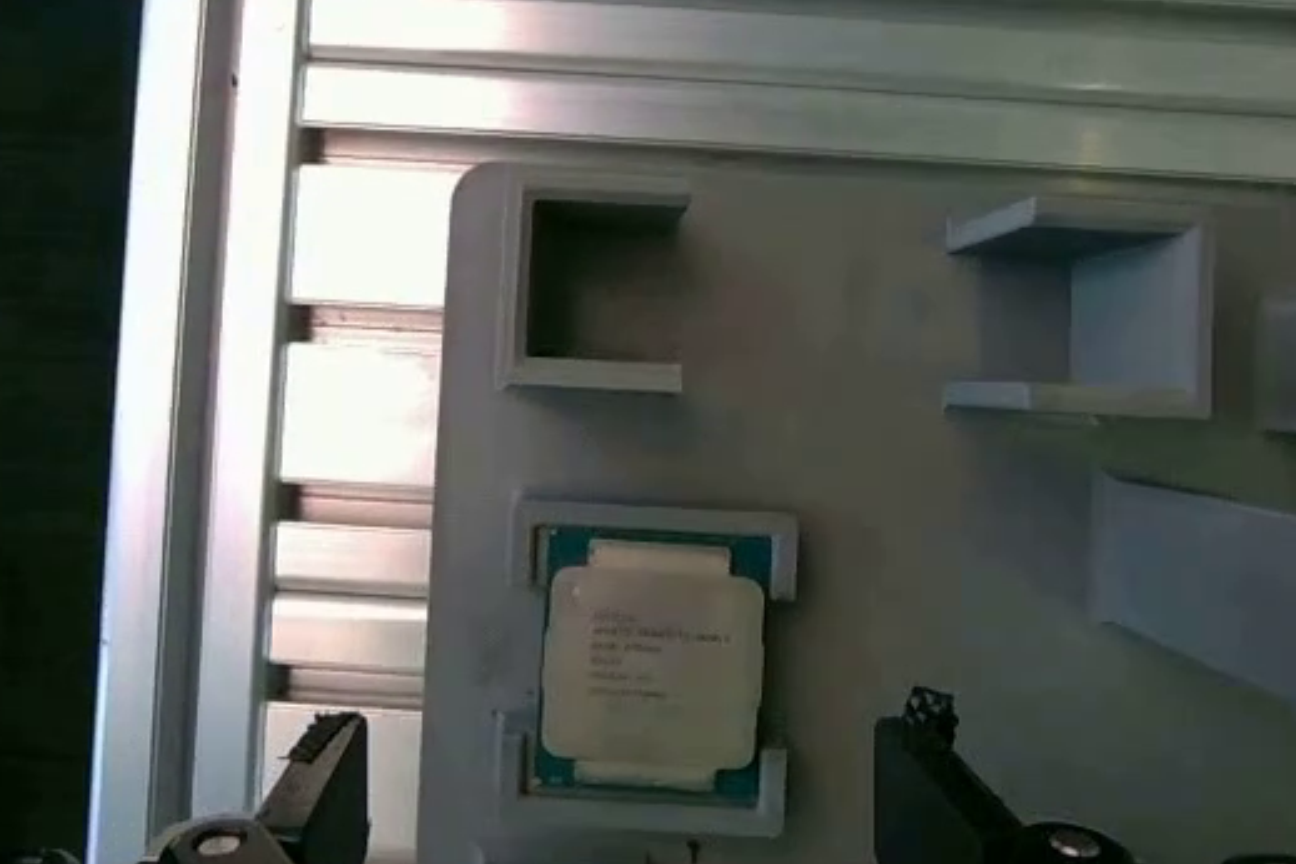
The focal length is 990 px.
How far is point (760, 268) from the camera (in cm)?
21.4
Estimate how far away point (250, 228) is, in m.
0.221
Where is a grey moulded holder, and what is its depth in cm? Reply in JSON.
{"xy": [1092, 283], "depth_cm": 20.3}
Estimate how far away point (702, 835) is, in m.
0.210
